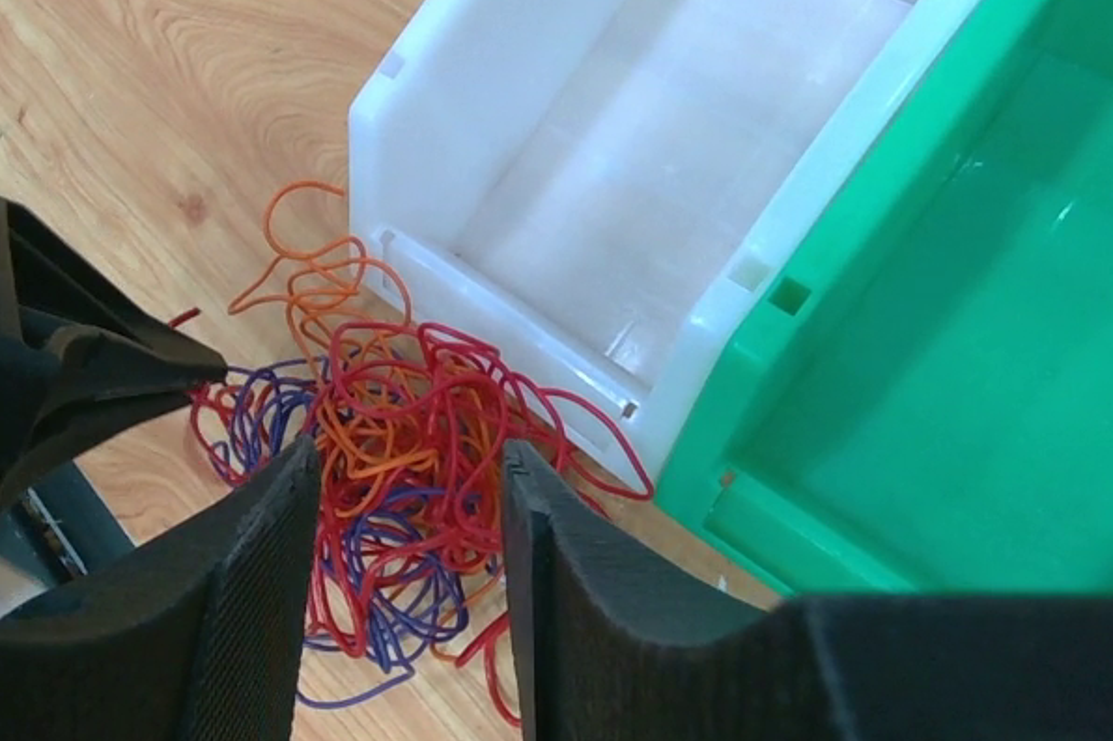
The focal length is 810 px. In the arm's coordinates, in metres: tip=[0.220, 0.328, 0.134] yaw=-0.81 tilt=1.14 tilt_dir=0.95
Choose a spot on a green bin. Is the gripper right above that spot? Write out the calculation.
Green bin: pixel (966, 426)
Spot straight below the gripper: (565, 500)
Offset right in the picture ≈ 0.113 m
Offset up in the picture ≈ 0.018 m
Picture right, in the arm's axes = (cos(yaw), sin(yaw)) = (cos(-0.81), sin(-0.81)) = (0.689, -0.724)
Picture up, in the arm's axes = (-sin(yaw), cos(yaw)) = (0.724, 0.689)
Move = offset right · picture right + offset up · picture up = 0.113 · (0.689, -0.724) + 0.018 · (0.724, 0.689) = (0.091, -0.069) m
Goal = tip + move = (0.220, 0.328) + (0.091, -0.069) = (0.311, 0.259) m
Distance to move = √(0.091² + (-0.069)²) = 0.114 m
Lined up (within 0.02 m)? 0.114 ≥ 0.02, so no
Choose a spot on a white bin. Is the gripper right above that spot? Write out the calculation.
White bin: pixel (647, 75)
Spot straight below the gripper: (565, 500)
Offset right in the picture ≈ 0.034 m
Offset up in the picture ≈ 0.142 m
Picture right, in the arm's axes = (cos(yaw), sin(yaw)) = (cos(-0.81), sin(-0.81)) = (0.689, -0.724)
Picture up, in the arm's axes = (-sin(yaw), cos(yaw)) = (0.724, 0.689)
Move = offset right · picture right + offset up · picture up = 0.034 · (0.689, -0.724) + 0.142 · (0.724, 0.689) = (0.126, 0.073) m
Goal = tip + move = (0.220, 0.328) + (0.126, 0.073) = (0.346, 0.401) m
Distance to move = √(0.126² + 0.073²) = 0.146 m
Lined up (within 0.02 m)? 0.146 ≥ 0.02, so no
